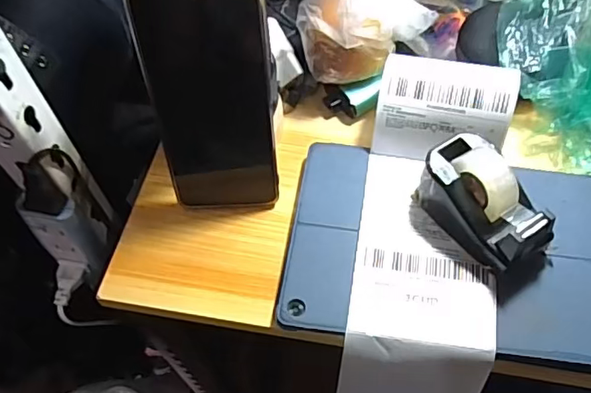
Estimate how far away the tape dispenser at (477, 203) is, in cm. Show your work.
Opposite edges: (432, 149), (528, 257)
Actual span ≈ 10.4 cm
Span in the image = sqrt((528 - 432)^2 + (257 - 149)^2) = 144 px
Focal length ≈ 530 px
Distance = focal length * actual span / span in the image = 530 * 10.4 / 144 = 38.3 cm
